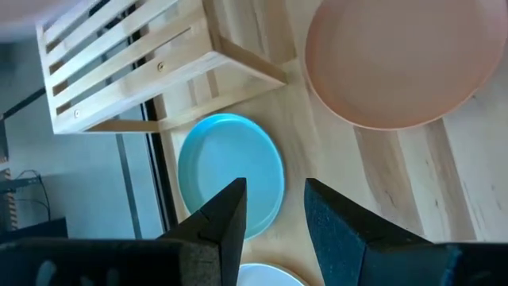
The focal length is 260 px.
To avoid a collision with the tan-pink plate at (402,55), should the gripper sidestep left or right?
Answer:
Left
To head to the tan-pink plate at (402,55), should the blue plate at (230,152) move down or up in the image?
Answer:
Up
In the camera view, which way is the tan-pink plate at (402,55) from the blue plate at (230,152): left or right?
Answer:
Right
